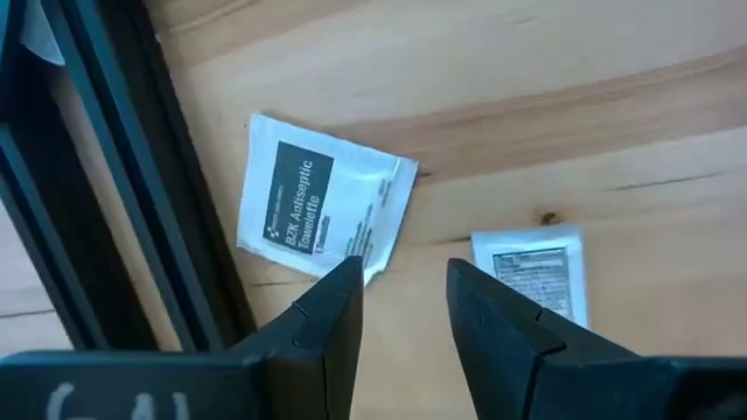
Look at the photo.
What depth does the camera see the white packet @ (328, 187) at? approx. 12.5cm
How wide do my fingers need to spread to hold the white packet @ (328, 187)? approx. 5.6cm
